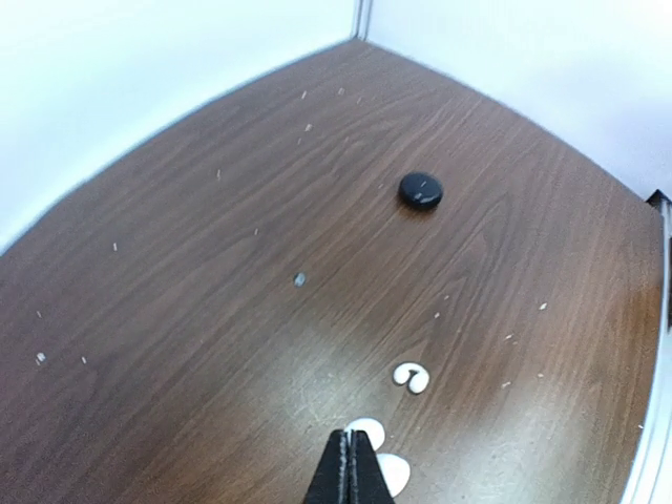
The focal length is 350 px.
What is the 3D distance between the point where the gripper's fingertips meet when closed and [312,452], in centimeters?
17.5

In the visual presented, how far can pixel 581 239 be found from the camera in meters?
0.390

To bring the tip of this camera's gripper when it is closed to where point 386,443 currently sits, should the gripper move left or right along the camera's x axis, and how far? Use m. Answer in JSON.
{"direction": "right", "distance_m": 0.031}

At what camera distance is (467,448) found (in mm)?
250

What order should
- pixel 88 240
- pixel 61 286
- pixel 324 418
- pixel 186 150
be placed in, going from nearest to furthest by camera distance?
pixel 324 418 < pixel 61 286 < pixel 88 240 < pixel 186 150

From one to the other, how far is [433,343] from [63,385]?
33.8cm

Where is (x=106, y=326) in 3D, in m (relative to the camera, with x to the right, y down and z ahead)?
(-0.220, 0.058, 0.272)

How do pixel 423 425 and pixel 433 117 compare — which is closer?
pixel 423 425

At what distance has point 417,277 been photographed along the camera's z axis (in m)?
0.334

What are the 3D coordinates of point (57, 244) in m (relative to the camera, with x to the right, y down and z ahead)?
(-0.327, -0.021, 0.310)

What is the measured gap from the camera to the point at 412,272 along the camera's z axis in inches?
13.25

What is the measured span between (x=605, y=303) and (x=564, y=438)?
0.177 m

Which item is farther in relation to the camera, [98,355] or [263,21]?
[263,21]

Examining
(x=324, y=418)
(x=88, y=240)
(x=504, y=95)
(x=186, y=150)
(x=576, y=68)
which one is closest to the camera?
(x=324, y=418)

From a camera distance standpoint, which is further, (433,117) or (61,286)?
(433,117)

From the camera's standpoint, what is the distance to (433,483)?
23.3 cm

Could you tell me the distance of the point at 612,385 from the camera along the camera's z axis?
0.935 ft

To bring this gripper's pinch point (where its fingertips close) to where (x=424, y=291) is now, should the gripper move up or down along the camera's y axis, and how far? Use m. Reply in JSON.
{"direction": "up", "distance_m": 0.026}

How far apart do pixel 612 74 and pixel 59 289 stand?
83.6cm

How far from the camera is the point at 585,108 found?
0.496 meters

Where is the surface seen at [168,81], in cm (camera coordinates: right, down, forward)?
(-24.9, -25.5, 41.1)

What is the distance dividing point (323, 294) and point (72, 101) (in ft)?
1.253

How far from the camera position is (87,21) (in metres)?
0.263

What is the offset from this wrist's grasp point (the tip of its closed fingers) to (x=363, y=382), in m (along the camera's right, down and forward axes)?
(0.014, 0.044, 0.182)

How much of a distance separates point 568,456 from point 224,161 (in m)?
0.483

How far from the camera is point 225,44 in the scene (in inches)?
17.67

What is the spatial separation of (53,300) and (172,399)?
176mm
